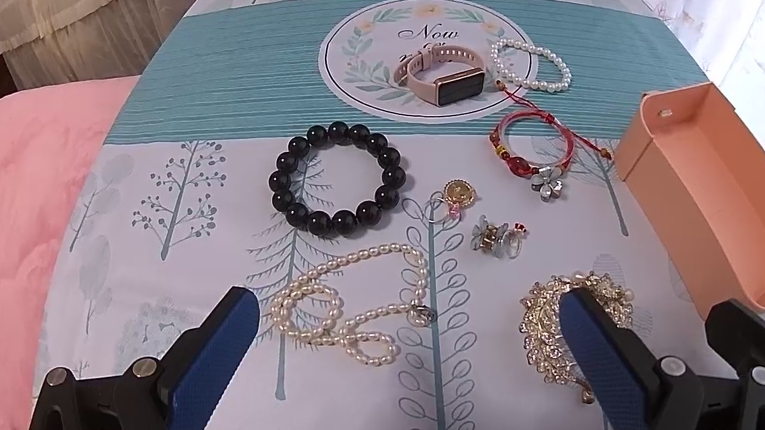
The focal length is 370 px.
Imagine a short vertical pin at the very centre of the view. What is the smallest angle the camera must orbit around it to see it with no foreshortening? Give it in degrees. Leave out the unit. 61
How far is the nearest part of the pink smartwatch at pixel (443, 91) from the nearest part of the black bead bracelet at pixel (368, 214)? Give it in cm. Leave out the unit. 5.2
